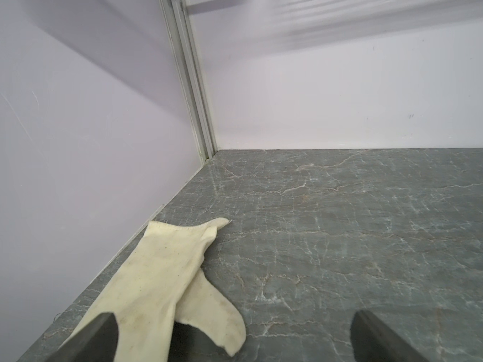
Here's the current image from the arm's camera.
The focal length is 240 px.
Does the cream glove seen at column 157, row 275 lie on the left-hand or right-hand side of the gripper?
1: right
2: left
2

How far does the arm still need to advance before the fingertips are even with the cream glove seen at column 157, row 275?
1: 2.7 inches
2: 5.6 inches
2

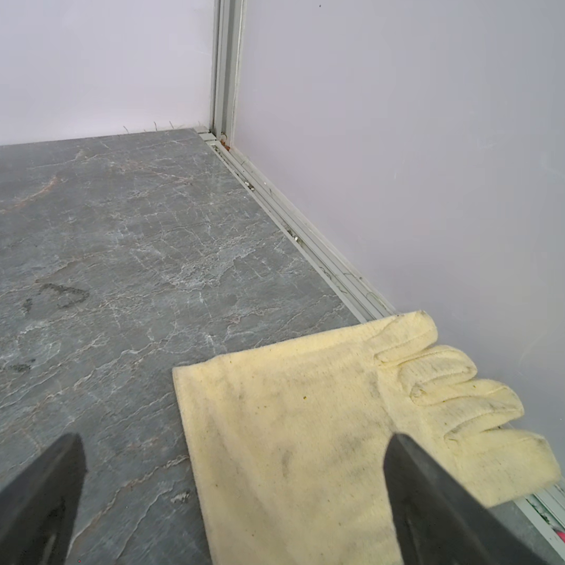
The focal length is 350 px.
Does the yellow glove seen at column 296, row 429 lie on the left-hand or right-hand side of the gripper?
1: right
2: left
1

How far does the arm still need to advance before the fingertips are even with the yellow glove seen at column 296, row 429?
1: 1.5 inches
2: 2.4 inches
3: 1.0 inches
4: 3.7 inches
4

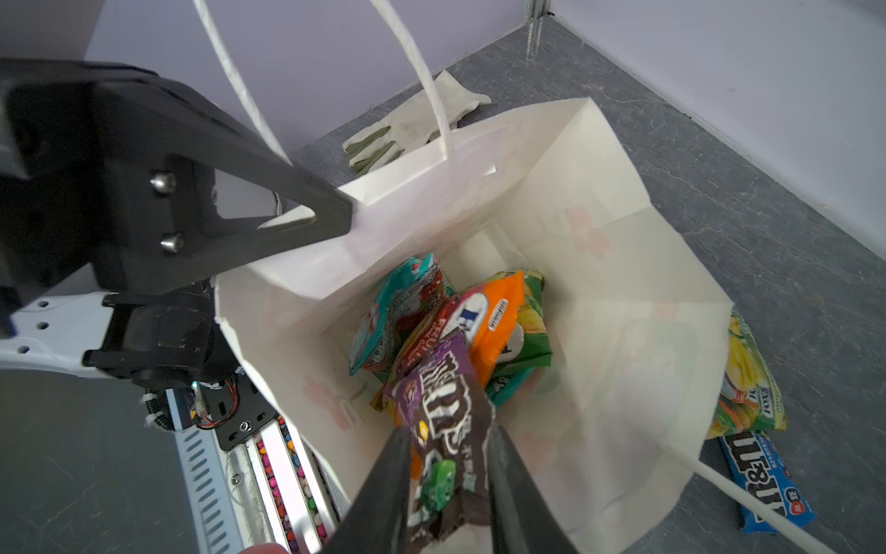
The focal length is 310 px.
Does the green-yellow packet seen at column 745, row 379 lie on the left-hand or right-hand side of the gripper?
1: left
2: right
2

How far does the arm still need to advance before the fingertips are even with the green packet seen at column 532, row 336?
1: 5.2 inches
2: 2.7 inches
1

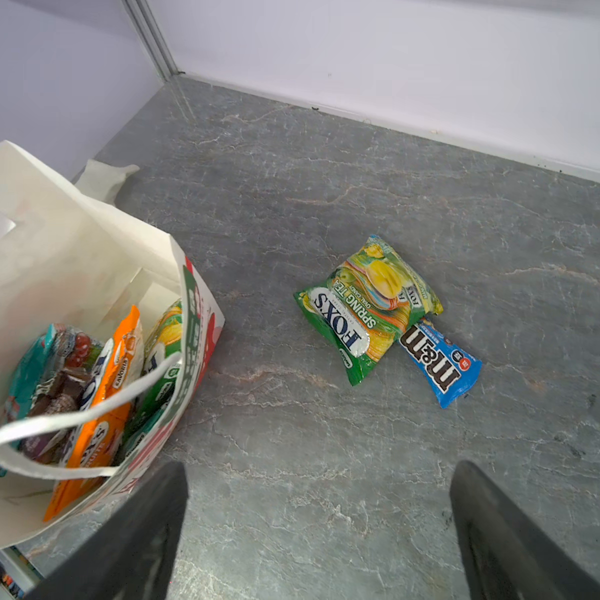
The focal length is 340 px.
Does the green packet lie on the left-hand or right-hand side of the gripper?
1: right
2: left
1

How far does the arm still need to advance before the fingertips are even with the green packet?
1: 22.4 inches
2: 10.9 inches
2

